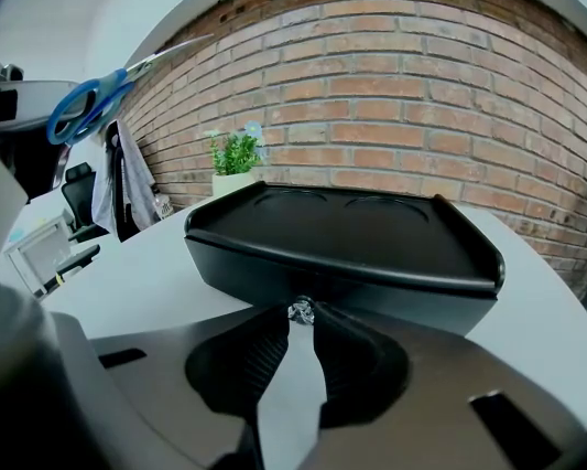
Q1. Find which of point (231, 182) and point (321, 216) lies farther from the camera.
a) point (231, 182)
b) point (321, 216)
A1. a) point (231, 182)

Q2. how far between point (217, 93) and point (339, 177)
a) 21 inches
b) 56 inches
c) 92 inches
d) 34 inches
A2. a) 21 inches

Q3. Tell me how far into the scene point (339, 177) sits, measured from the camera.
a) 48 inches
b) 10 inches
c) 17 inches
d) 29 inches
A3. c) 17 inches

